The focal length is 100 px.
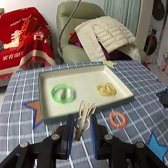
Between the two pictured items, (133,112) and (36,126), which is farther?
(133,112)

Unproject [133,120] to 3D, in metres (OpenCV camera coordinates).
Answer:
(0.148, 0.106, 0.271)

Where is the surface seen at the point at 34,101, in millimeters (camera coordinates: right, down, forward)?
(-158, 54, 300)

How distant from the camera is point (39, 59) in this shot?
86.2cm

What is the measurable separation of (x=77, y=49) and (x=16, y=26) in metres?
1.057

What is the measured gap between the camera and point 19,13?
997mm

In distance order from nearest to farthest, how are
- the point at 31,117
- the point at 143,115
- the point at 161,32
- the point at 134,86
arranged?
1. the point at 31,117
2. the point at 143,115
3. the point at 134,86
4. the point at 161,32

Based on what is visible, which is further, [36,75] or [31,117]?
[36,75]

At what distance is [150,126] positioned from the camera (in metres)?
0.251

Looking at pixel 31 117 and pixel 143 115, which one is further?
pixel 143 115

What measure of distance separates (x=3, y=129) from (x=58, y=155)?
0.255 metres

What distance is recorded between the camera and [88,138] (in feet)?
0.737

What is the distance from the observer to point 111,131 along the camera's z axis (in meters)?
0.241

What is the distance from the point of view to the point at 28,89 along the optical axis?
34.1 centimetres

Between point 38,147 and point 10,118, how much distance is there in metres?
0.248

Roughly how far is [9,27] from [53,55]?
0.936m

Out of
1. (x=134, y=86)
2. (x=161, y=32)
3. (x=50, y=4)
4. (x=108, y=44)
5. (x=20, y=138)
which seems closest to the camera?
(x=20, y=138)

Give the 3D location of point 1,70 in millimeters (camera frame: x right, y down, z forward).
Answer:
(-810, -153, 769)

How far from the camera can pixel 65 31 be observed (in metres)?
1.074

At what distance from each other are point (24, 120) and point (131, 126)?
0.303m

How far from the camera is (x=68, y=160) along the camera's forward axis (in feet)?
0.579

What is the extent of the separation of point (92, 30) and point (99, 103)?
0.665 m

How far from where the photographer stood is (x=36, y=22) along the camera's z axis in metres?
0.958
